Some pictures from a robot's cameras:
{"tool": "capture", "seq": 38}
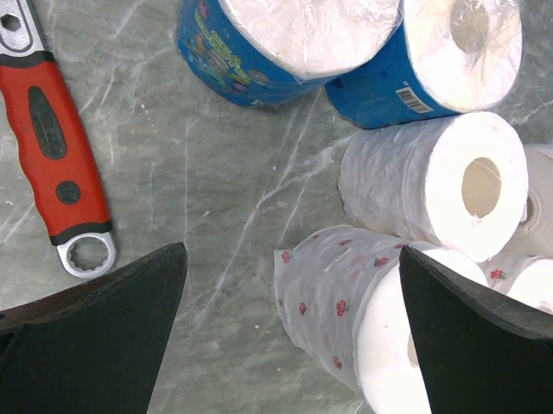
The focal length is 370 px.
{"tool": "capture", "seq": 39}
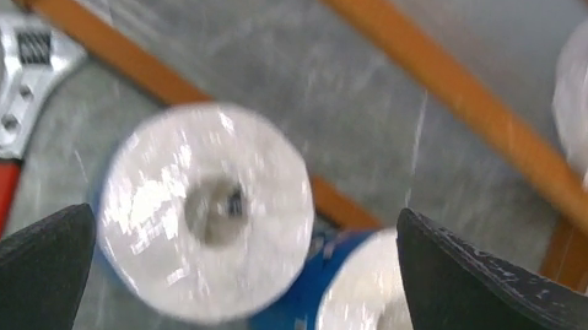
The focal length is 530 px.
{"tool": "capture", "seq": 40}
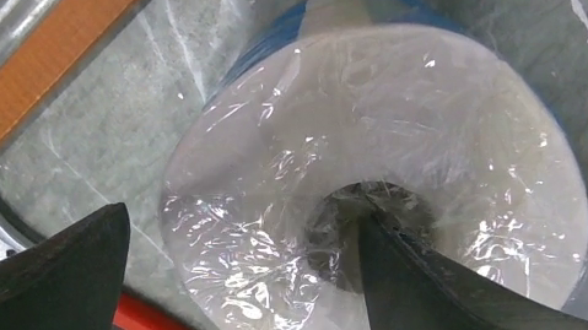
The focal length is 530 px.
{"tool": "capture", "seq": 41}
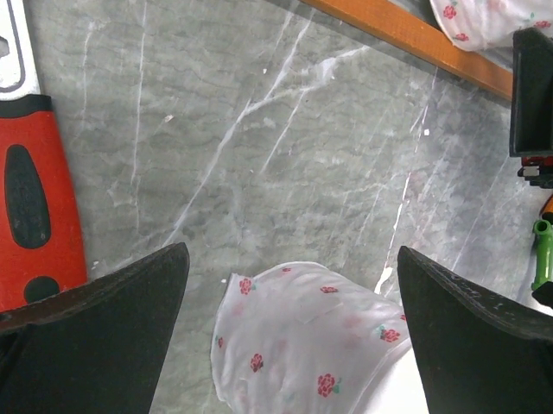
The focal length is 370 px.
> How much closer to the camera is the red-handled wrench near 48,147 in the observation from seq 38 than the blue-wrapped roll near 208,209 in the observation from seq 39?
1.9 inches
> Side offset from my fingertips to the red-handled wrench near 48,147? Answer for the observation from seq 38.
left by 5.6 inches
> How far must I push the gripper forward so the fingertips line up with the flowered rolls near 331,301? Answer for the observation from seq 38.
0.8 inches
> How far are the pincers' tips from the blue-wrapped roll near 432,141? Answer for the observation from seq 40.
2.2 inches
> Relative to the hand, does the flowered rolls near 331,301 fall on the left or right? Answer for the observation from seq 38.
right
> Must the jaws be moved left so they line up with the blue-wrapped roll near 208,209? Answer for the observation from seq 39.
yep
